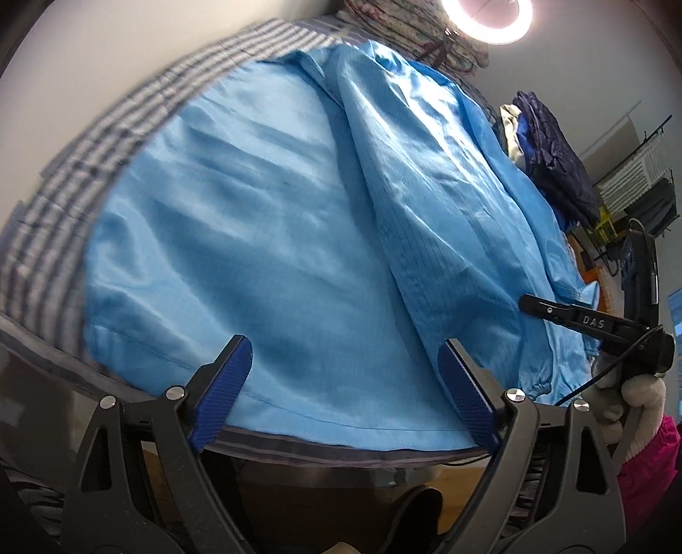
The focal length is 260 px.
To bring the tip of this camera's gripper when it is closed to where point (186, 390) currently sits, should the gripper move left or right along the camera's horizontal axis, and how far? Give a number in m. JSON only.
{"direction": "left", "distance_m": 0.048}

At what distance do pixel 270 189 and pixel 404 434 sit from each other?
0.201 meters

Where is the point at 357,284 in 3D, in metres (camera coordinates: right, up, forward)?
(0.011, -0.011, 0.189)

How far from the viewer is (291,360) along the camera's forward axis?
14.4 cm

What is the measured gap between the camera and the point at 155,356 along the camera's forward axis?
9.6cm

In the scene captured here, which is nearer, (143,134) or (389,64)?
(143,134)

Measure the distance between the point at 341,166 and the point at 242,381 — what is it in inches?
8.08

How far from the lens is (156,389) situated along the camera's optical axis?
0.297 ft

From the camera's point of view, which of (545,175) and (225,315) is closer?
(225,315)

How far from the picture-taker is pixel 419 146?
0.914 ft

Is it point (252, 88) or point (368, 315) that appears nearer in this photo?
point (368, 315)

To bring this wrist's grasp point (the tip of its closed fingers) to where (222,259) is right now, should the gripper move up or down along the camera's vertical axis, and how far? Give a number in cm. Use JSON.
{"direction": "up", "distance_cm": 4.1}

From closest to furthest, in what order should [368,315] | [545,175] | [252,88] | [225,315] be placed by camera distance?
[225,315], [368,315], [252,88], [545,175]

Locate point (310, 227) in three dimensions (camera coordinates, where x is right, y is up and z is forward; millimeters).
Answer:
(-24, 31, 192)

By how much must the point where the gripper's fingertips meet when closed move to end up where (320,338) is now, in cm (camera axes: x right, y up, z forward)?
(-1.4, -0.9, 2.8)

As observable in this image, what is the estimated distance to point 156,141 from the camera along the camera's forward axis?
0.516 ft

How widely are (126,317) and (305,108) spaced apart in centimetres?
26.6

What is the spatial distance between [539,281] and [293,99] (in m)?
0.422

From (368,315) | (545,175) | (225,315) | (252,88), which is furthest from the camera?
(545,175)

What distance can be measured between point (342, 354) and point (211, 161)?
0.174 m

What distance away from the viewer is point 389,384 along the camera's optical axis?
165mm

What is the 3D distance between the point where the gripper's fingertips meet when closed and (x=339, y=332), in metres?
0.037

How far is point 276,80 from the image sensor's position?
25.8cm

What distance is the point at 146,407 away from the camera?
2.09 inches

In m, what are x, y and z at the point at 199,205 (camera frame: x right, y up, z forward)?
(-0.100, 0.044, 0.160)

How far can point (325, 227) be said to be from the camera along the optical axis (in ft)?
0.652

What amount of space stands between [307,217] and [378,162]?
0.271 feet
